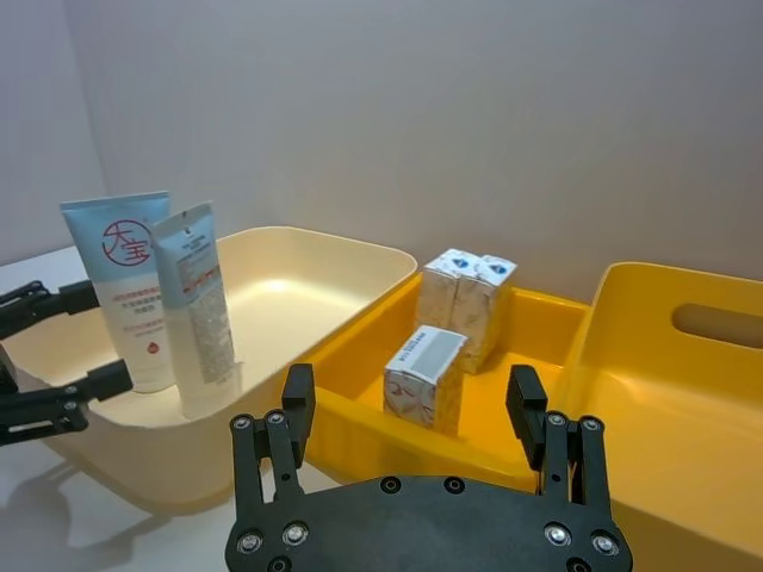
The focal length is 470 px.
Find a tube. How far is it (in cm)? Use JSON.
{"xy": [110, 229], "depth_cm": 37.2}
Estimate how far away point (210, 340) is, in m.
0.36
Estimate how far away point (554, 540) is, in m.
0.11
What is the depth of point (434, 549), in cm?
10.6
